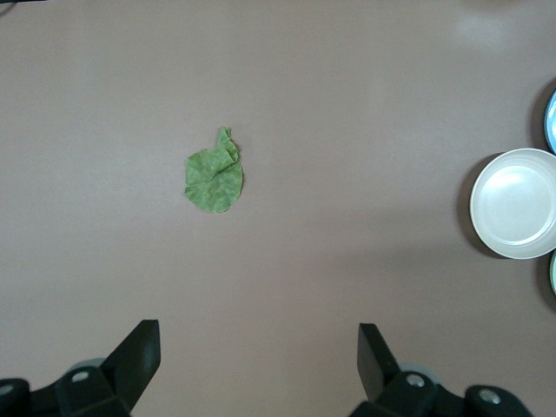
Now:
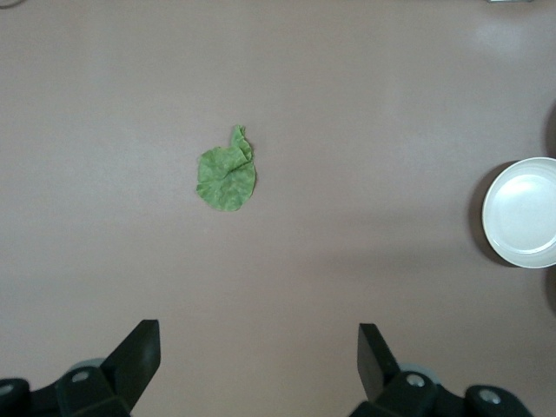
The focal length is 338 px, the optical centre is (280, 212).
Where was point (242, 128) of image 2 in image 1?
[228, 129]
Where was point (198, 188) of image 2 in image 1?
[186, 190]
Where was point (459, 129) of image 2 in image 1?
[444, 123]
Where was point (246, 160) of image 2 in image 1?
[232, 161]
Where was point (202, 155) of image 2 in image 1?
[189, 158]
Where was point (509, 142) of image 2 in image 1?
[494, 135]
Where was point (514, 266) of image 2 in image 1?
[504, 258]
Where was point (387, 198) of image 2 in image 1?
[374, 194]
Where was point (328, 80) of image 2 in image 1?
[312, 79]
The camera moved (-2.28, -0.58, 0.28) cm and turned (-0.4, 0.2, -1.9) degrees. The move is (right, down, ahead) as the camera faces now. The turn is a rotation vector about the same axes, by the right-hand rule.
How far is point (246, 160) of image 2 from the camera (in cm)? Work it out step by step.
Match in image 1: (232, 161)
Lens distortion: small
Corrected for the turn = (232, 161) rotated by (0.4, -0.2, 1.9) degrees = (233, 157)
Parallax in x = 233 - 246 = -13 px
Pixels from centre = 233 - 280 = -47 px
Depth = (focal length × move right - pixels from centre × move ahead) / parallax = (338 × (-2.28) - (-47) × 0.28) / (-13) = (-770.64 - (-13.16)) / (-13) = -757.48 / (-13) = 58.3 cm
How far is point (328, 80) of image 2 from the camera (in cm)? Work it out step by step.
Match in image 1: (312, 79)
Lens distortion: small
Corrected for the turn = (312, 79) rotated by (0.4, -0.2, 1.9) degrees = (315, 77)
Parallax in x = 315 - 328 = -13 px
Pixels from centre = 315 - 280 = 35 px
Depth = (focal length × move right - pixels from centre × move ahead) / parallax = (338 × (-2.28) - 35 × 0.28) / (-13) = (-770.64 - 9.8) / (-13) = -780.44 / (-13) = 60.0 cm
